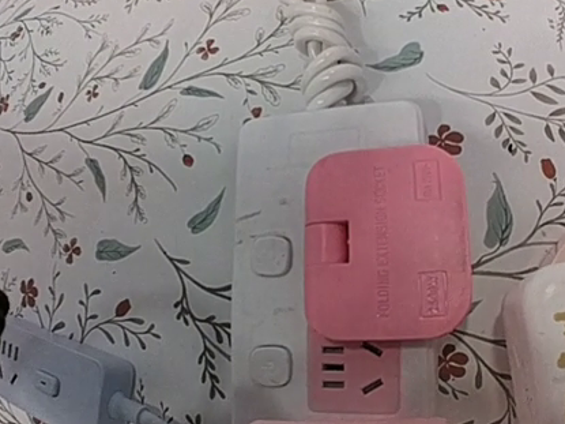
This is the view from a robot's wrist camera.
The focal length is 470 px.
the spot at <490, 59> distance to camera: 199 mm
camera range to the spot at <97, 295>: 242 mm
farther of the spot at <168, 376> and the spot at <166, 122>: the spot at <166, 122>
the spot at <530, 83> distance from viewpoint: 189 mm
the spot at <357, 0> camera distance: 233 mm
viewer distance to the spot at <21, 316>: 261 mm
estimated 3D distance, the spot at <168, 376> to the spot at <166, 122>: 136 mm
